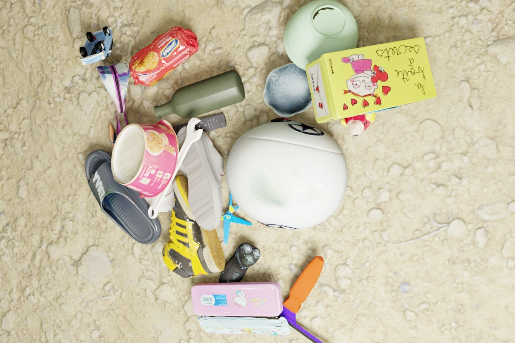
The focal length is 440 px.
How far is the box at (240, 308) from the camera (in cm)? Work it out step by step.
Opposite edges: (192, 307), (283, 307)
Actual span across the view ≈ 20.7 cm
Span in the image = 283 - 192 = 91 px
Depth = focal length · actual span / span in the image = 440 · 20.7 / 91 = 100.1 cm
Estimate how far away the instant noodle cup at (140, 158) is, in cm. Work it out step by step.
Opposite edges: (144, 123), (144, 197)
Actual span across the view ≈ 16.5 cm
Span in the image = 197 - 123 = 74 px
Depth = focal length · actual span / span in the image = 440 · 16.5 / 74 = 98.1 cm
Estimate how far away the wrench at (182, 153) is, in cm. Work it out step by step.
Opposite edges: (199, 119), (153, 218)
Actual span across the view ≈ 24.3 cm
Span in the image = √((199 - 153)² + (218 - 119)²) = 109 px
Depth = focal length · actual span / span in the image = 440 · 24.3 / 109 = 98.1 cm
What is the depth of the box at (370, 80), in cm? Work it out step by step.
Opposite edges: (309, 89), (430, 65)
Actual span across the view ≈ 23.1 cm
Span in the image = √((430 - 309)² + (89 - 65)²) = 123 px
Depth = focal length · actual span / span in the image = 440 · 23.1 / 123 = 82.6 cm
